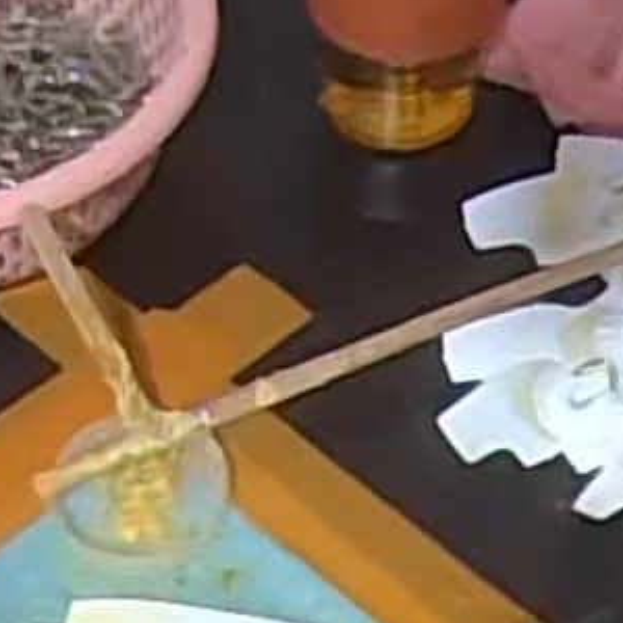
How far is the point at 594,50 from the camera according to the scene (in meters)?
0.663

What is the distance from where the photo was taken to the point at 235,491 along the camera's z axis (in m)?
0.558

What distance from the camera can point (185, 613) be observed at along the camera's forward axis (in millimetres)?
527

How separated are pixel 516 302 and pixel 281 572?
0.474ft

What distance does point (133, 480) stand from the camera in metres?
0.557

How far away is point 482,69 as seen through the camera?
70.1cm

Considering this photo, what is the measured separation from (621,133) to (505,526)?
0.188m

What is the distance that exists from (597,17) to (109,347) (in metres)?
0.269

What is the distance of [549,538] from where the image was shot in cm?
55.0

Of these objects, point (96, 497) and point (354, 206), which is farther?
point (354, 206)

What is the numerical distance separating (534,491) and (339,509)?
7.2 cm

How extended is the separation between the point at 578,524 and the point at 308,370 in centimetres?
11.4

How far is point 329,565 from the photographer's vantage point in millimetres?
543

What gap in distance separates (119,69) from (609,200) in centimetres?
21.5

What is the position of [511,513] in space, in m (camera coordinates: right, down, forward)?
(0.073, 0.074, 0.554)

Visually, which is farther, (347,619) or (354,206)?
(354,206)

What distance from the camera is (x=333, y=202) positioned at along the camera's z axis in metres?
0.664

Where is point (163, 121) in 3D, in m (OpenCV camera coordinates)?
(-0.055, -0.070, 0.568)

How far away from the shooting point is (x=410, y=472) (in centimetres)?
56.6

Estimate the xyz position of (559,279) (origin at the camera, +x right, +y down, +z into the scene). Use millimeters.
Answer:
(97, -12, 606)
